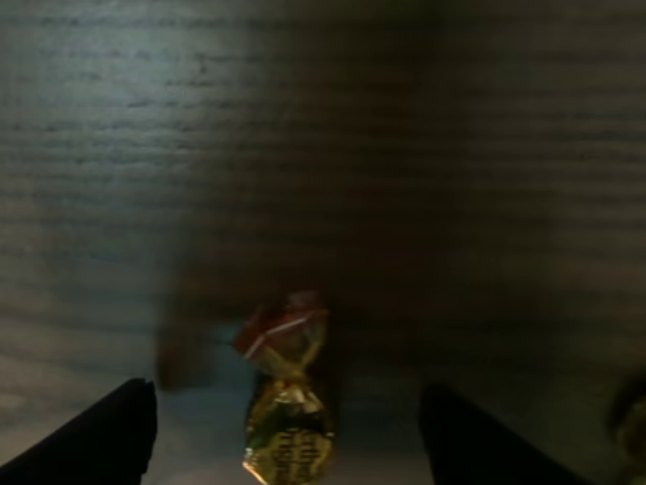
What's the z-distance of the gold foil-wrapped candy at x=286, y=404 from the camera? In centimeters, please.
9.2 cm

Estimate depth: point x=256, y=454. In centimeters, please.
9.3 cm

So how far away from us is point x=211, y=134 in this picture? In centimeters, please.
8.4 cm

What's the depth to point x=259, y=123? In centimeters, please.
8.3 cm

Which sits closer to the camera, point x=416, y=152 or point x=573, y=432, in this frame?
Point x=416, y=152

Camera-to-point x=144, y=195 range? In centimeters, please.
8.7 cm

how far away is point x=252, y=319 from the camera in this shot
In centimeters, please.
9.4 cm

